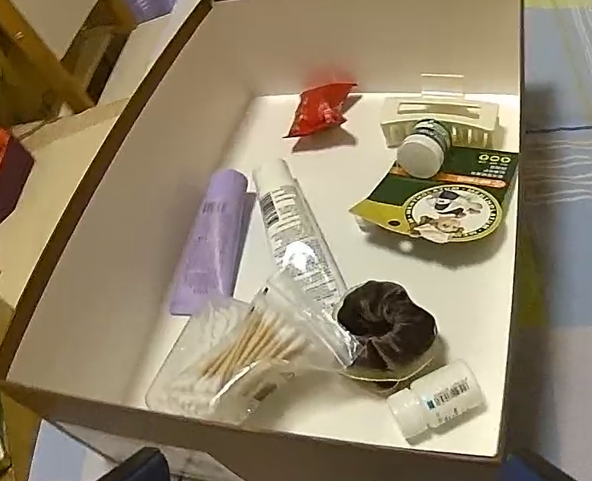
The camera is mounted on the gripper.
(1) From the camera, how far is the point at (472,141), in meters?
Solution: Around 0.42 m.
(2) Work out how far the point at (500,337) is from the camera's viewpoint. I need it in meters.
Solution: It's about 0.33 m away.
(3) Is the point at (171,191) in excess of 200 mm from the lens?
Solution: Yes.
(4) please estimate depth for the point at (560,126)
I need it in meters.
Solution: Approximately 0.42 m.
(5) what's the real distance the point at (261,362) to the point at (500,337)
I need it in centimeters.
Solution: I get 14 cm.
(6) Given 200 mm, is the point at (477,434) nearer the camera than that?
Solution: No.
